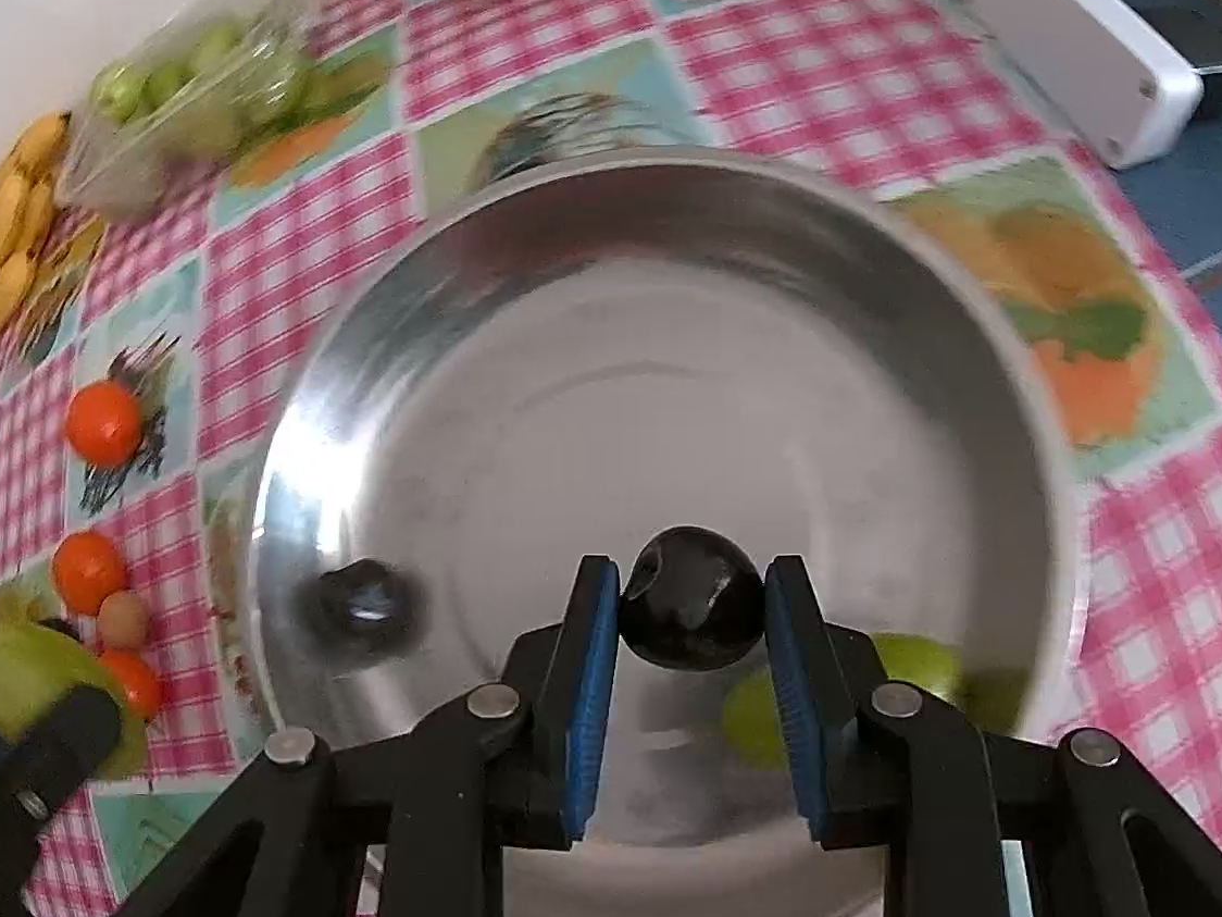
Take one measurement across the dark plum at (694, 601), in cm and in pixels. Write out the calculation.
Actual span ≈ 2.6 cm
Edge pixels: (679, 670), (710, 530)
Span in the image = √((710 − 679)² + (670 − 530)²) = 143 px
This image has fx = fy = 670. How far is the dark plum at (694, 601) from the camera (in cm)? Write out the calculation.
Distance from the camera = focal length × actual span ÷ span in the image = 670 × 2.6 ÷ 143 = 12.2 cm
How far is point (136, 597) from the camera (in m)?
0.19
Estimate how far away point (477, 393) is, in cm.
20.8
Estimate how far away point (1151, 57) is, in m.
0.17
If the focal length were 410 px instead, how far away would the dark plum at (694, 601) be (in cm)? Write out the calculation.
Distance from the camera = focal length × actual span ÷ span in the image = 410 × 2.6 ÷ 143 = 7.5 cm
